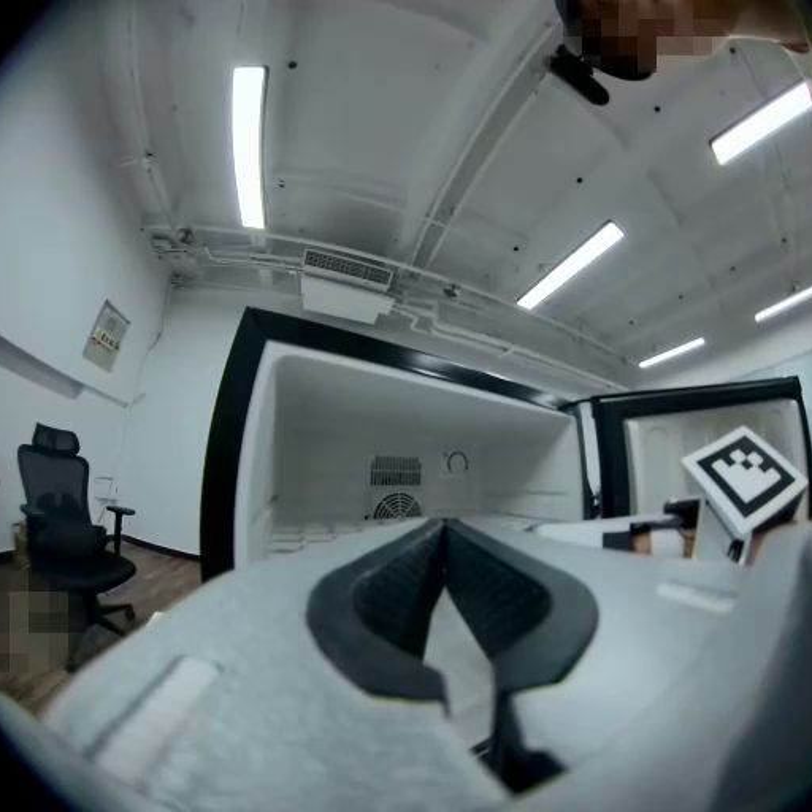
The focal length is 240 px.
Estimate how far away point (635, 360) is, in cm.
410.6
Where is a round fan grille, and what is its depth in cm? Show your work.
Location: (392, 509)
Edge pixels: (375, 506), (417, 504)
Apparent size = √((417 - 375)² + (506 - 504)²) = 42 px
True size ≈ 6.5 cm
Distance = focal length × true size / apparent size = 240 × 6.5 / 42 = 37.1 cm
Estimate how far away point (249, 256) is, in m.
1.876
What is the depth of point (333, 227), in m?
1.991
